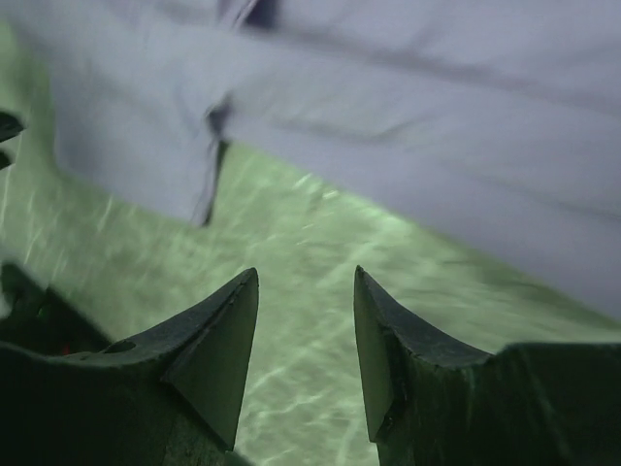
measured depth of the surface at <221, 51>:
7.7 inches
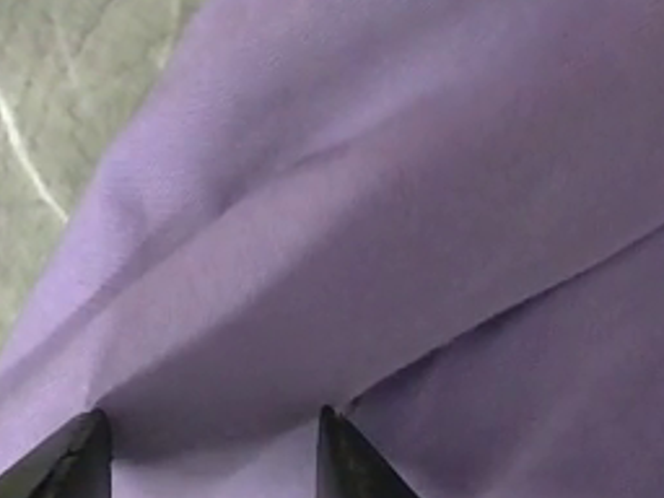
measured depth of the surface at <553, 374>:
5.4 inches
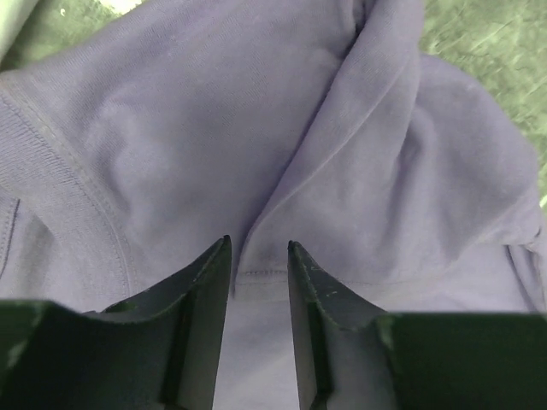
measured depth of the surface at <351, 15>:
5.0 inches
